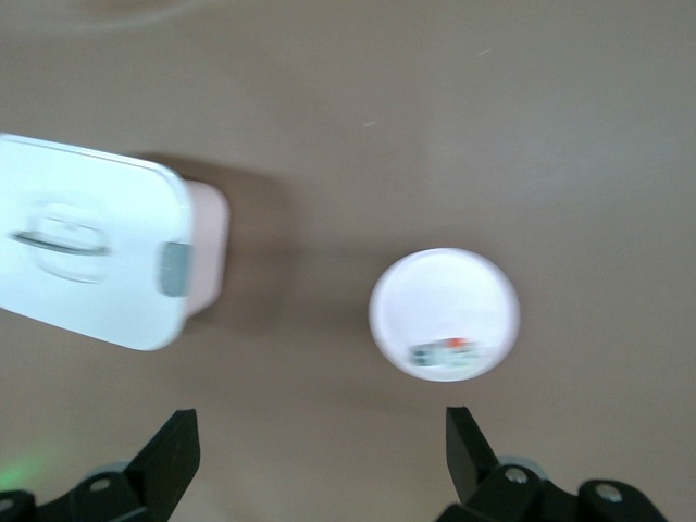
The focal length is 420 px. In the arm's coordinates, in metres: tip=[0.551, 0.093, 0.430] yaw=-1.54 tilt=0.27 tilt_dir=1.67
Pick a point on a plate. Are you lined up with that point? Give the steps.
Plate: pixel (440, 286)
Where the gripper would land: (423, 265)
Gap right in the image ≈ 0.022 m
Gap up in the image ≈ -0.029 m
Image right, in the arm's axes = (cos(yaw), sin(yaw)) = (cos(-1.54), sin(-1.54)) = (0.031, -1.000)
Image up, in the arm's axes = (-sin(yaw), cos(yaw)) = (1.000, 0.031)
Move = gap right × image right + gap up × image up = 0.022 × (0.031, -1.000) + (-0.029) × (1.000, 0.031) = (-0.028, -0.023) m
Goal = tip + move = (0.551, 0.093) + (-0.028, -0.023) = (0.523, 0.070) m
Distance to move = √((-0.028)² + (-0.023)²) = 0.036 m
Lined up (within 0.02 m)? 0.036 ≥ 0.02, so no
